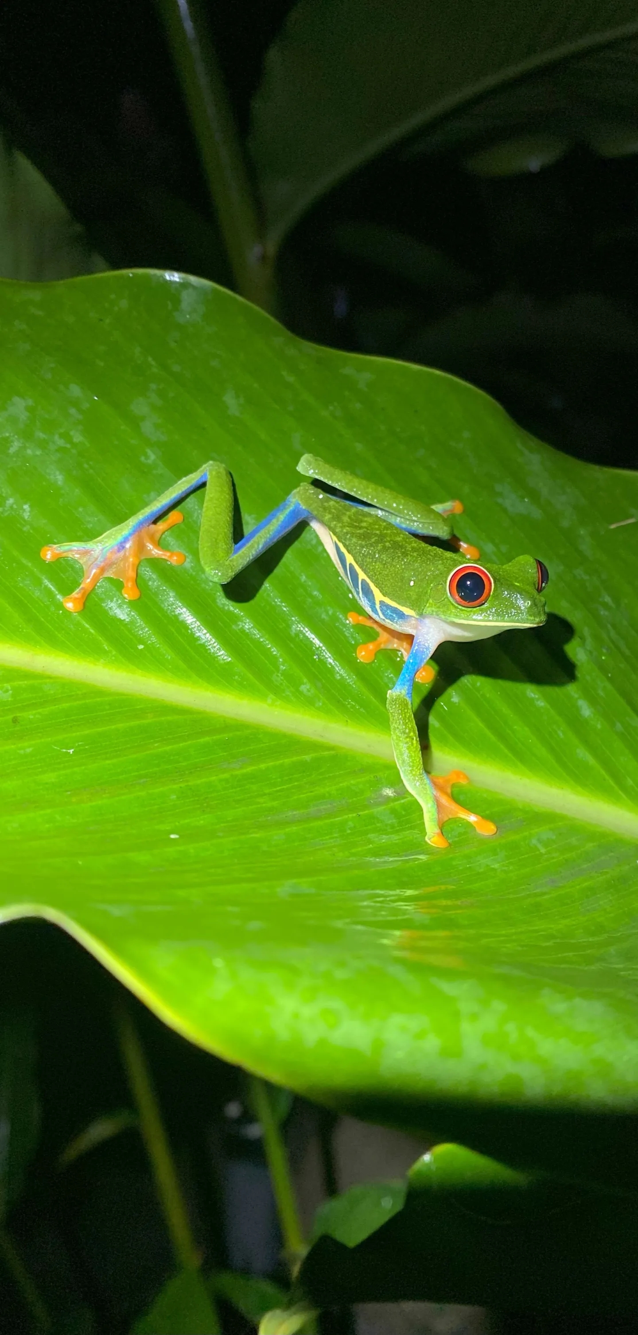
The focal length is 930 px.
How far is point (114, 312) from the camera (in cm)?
18.3
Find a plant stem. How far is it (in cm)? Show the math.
Location: (155, 1141)
Opposite edges: (118, 1000), (190, 1267)
Span in pixels = √((190 - 118)² + (1267 - 1000)²) = 277 px
Physical span ≈ 6.9 cm
Distance from the camera = focal length × physical span / span in pixels = 930 × 6.9 / 277 = 23.2 cm
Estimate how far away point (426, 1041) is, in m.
0.10
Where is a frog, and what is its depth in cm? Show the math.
Location: (377, 574)
Opposite edges: (152, 502), (541, 622)
Span in pixels = √((541 - 152)² + (622 - 502)²) = 407 px
Physical span ≈ 7.9 cm
Distance from the camera = focal length × physical span / span in pixels = 930 × 7.9 / 407 = 18.1 cm
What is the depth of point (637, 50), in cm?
21.0
